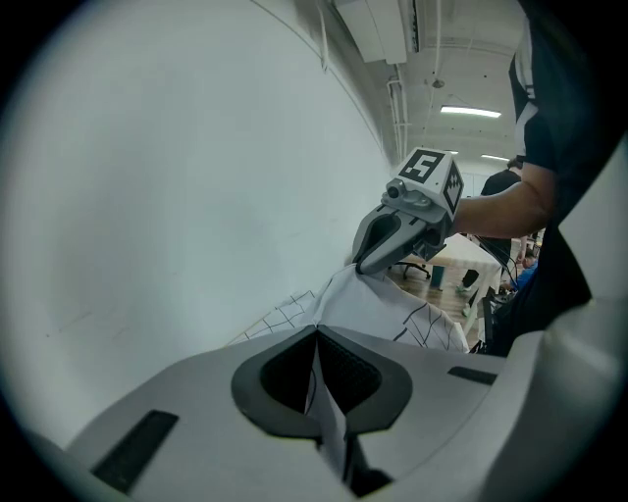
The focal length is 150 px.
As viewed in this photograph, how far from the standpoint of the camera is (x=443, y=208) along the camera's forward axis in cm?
14.1

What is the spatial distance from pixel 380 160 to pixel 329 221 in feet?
8.408

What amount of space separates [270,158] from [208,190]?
0.249 m

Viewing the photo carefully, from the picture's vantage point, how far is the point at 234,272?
38.4 cm

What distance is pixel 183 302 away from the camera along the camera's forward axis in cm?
26.9

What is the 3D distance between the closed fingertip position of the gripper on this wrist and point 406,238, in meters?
0.130

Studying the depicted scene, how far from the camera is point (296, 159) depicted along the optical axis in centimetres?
55.9

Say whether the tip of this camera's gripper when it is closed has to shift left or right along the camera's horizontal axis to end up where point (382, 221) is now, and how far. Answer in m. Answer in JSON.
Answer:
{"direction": "right", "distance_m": 0.091}

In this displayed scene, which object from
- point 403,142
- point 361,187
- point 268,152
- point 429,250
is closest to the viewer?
point 429,250

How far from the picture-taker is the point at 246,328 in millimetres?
403

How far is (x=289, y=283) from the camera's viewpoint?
58.3 centimetres

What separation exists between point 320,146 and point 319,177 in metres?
0.187

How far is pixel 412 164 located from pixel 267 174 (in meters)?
0.430

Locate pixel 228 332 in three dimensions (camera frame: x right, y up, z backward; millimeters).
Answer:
(-246, -234, -360)

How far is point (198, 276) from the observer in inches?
11.88

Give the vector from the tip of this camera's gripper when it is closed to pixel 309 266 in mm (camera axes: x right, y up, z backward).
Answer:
(-29, -15, -585)

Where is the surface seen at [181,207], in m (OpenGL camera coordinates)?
(-0.295, 0.099, -0.256)

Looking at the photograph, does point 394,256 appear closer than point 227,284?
Yes

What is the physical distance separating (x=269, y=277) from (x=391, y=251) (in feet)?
1.383

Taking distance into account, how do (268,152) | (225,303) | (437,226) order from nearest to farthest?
(437,226)
(225,303)
(268,152)

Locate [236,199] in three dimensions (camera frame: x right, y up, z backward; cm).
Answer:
(-21.5, 14.6, -37.4)

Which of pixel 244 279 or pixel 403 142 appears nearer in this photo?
pixel 244 279

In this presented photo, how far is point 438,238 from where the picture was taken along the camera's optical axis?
6.15 inches

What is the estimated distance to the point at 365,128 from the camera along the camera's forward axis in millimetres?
1537

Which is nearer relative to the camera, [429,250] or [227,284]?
[429,250]

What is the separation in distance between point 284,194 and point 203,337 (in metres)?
0.522

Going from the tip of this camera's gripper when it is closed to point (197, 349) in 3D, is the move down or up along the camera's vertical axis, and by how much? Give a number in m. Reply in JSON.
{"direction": "down", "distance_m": 0.199}
